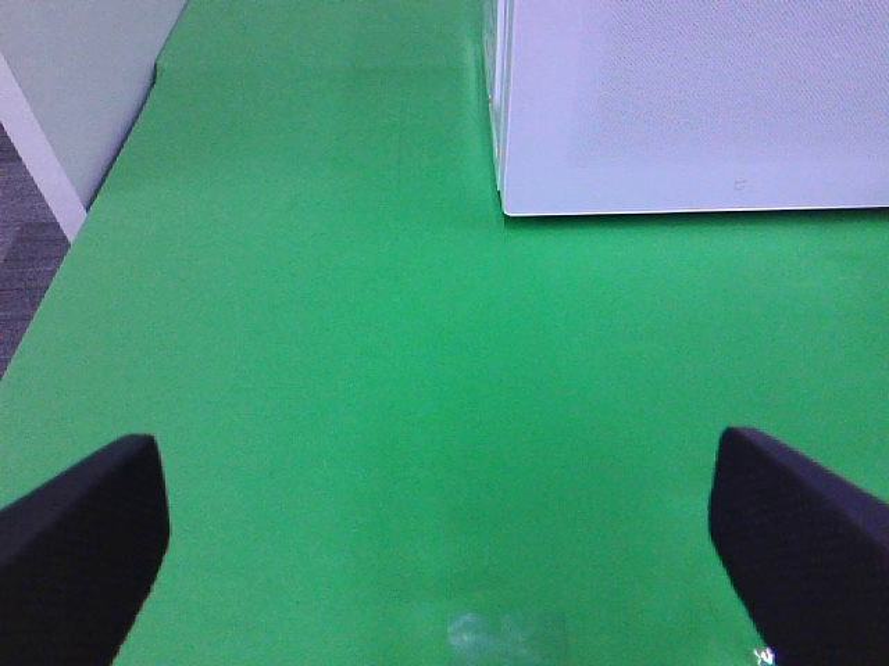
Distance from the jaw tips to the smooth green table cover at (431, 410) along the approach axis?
~28.3 centimeters.
